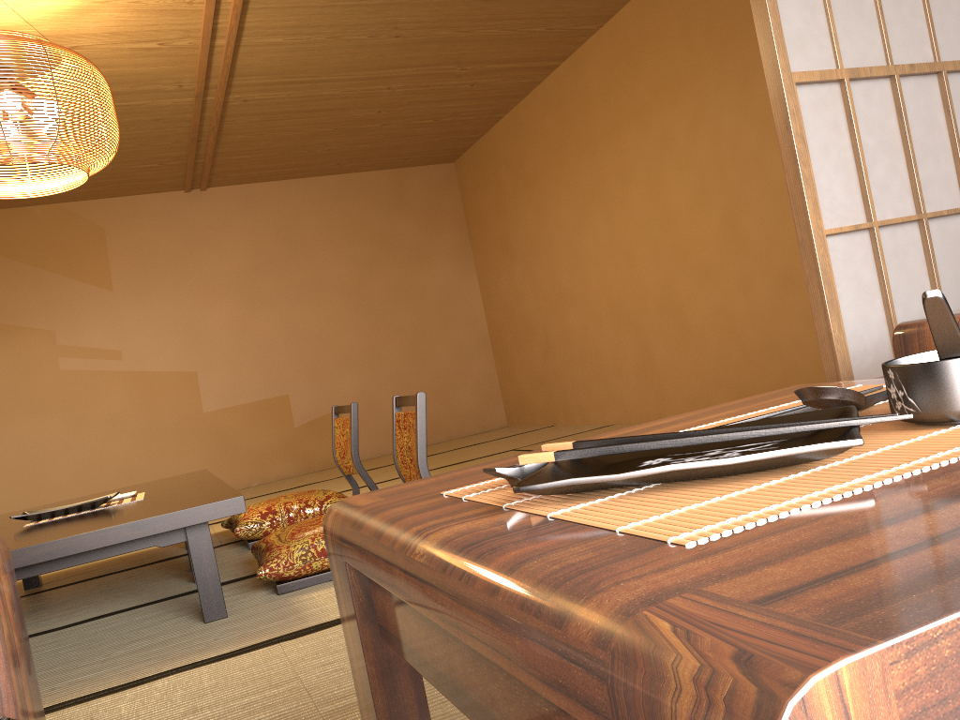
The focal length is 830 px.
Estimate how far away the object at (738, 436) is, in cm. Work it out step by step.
Endpoints: (520, 456), (912, 414)
True span: about 22.5 cm
Span in the image = sqrt((912 - 520)^2 + (456 - 414)^2) = 394 px
Depth = focal length * true span / span in the image = 830 * 22.5 / 394 = 47.4 cm
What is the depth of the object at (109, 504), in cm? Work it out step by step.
Endpoints: (26, 522), (145, 493)
True span: about 46.9 cm
Span in the image = sqrt((145 - 26)^2 + (522 - 493)^2) = 122 px
Depth = focal length * true span / span in the image = 830 * 46.9 / 122 = 319.1 cm
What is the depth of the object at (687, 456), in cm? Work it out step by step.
Endpoints: (514, 487), (859, 429)
True span: about 20.2 cm
Span in the image = sqrt((859 - 514)^2 + (487 - 429)^2) = 350 px
Depth = focal length * true span / span in the image = 830 * 20.2 / 350 = 47.9 cm
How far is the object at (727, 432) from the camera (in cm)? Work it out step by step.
Endpoints: (543, 449), (910, 414)
True span: about 22.1 cm
Span in the image = sqrt((910 - 543)^2 + (449 - 414)^2) = 369 px
Depth = focal length * true span / span in the image = 830 * 22.1 / 369 = 49.7 cm
